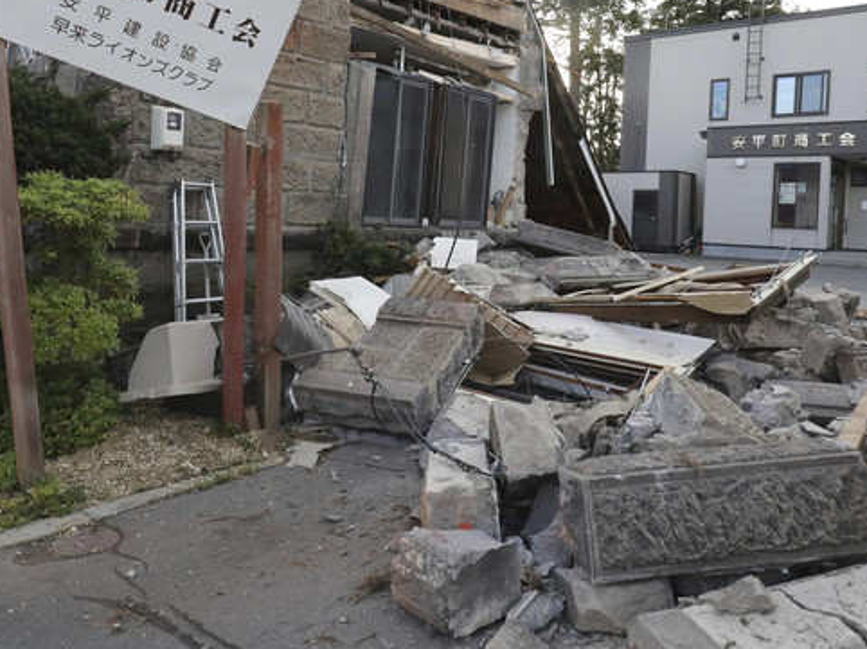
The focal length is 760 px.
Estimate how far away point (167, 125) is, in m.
6.105
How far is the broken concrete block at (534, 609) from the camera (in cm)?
282.2
